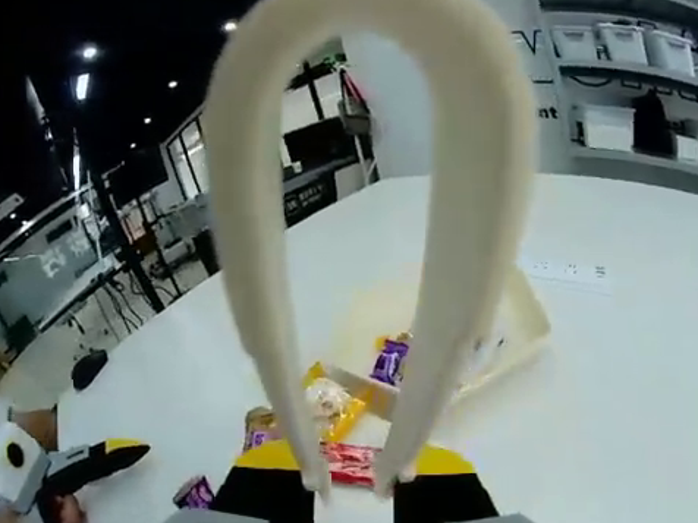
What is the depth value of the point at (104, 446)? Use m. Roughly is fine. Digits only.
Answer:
0.19
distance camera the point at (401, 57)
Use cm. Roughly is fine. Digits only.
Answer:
204
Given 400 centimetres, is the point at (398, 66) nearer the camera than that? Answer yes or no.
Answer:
yes
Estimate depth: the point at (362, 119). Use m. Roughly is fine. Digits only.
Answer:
2.40
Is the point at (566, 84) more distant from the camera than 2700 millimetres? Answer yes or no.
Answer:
no
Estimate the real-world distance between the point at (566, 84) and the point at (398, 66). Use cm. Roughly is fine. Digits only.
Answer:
130
